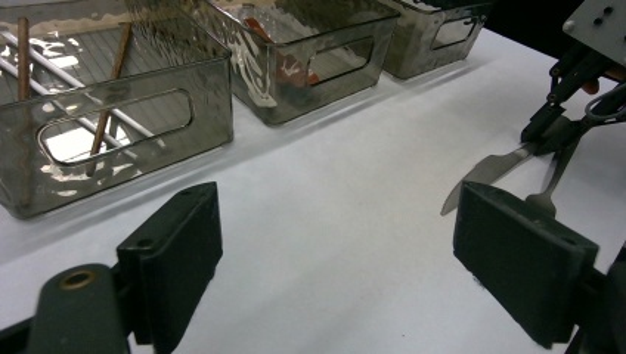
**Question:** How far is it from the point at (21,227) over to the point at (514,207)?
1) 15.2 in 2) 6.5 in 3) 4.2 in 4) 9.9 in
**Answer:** 4

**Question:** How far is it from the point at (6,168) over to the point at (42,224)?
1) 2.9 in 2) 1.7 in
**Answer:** 2

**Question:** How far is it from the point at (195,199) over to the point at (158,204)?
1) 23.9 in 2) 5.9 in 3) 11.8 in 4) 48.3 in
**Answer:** 2

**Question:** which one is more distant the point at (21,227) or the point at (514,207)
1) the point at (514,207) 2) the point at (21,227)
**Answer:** 2

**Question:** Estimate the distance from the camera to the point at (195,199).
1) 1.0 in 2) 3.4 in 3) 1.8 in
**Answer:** 2

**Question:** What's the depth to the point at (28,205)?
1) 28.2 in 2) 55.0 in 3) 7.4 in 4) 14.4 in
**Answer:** 3

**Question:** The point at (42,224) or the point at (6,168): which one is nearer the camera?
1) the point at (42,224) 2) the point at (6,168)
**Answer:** 2

